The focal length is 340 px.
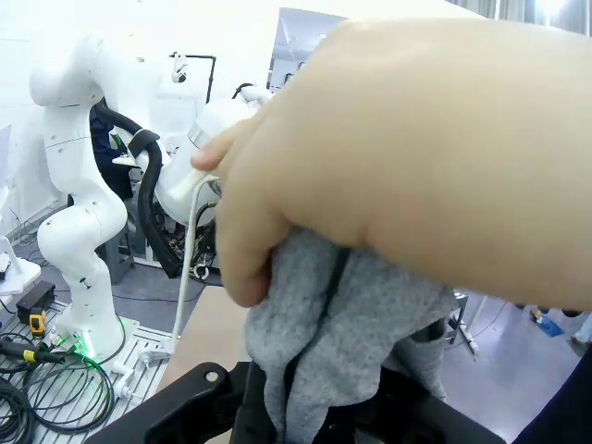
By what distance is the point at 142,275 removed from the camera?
242.9 cm

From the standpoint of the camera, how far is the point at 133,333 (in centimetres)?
81.6

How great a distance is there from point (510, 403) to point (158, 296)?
98.83 inches

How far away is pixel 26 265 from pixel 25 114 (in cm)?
208.4

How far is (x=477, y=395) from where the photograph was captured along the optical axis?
67.51 inches

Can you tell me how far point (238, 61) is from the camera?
3548 mm

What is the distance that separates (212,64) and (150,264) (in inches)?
65.07

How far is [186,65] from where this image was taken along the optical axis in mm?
2194

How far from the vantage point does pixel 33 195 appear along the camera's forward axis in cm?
237.7

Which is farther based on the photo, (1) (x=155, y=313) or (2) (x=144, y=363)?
(1) (x=155, y=313)

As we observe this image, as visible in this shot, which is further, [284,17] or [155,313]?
[284,17]

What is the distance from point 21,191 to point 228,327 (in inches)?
105.06

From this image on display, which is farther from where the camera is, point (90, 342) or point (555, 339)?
point (555, 339)

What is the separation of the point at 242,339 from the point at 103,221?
40.3cm

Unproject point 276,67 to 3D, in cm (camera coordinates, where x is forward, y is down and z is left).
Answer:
(640.6, -341.1, 42.2)

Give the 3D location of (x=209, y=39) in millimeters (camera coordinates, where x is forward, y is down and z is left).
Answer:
(3406, -2253, 1021)

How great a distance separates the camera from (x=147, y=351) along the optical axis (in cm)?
74.8

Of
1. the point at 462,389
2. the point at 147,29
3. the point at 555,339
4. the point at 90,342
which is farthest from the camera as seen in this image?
the point at 147,29

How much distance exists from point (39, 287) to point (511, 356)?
286.4 cm

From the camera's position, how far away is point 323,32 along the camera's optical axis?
425.9cm

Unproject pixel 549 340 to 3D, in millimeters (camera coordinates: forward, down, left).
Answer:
(2294, 994, -2293)

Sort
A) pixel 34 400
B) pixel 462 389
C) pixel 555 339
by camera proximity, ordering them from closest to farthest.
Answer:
1. pixel 34 400
2. pixel 462 389
3. pixel 555 339

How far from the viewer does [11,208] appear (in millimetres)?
2027
